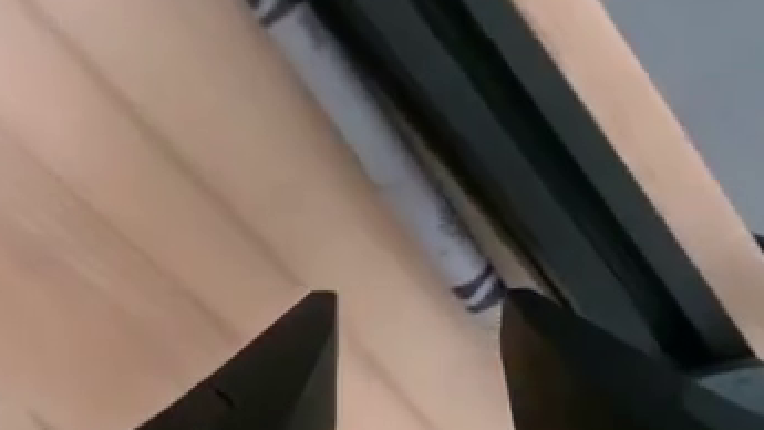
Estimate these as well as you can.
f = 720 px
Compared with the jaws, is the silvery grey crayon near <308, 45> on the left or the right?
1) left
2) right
1
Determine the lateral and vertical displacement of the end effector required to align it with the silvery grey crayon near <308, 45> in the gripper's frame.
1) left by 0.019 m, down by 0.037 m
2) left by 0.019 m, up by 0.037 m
2
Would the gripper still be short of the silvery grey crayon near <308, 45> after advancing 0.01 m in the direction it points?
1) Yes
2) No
1
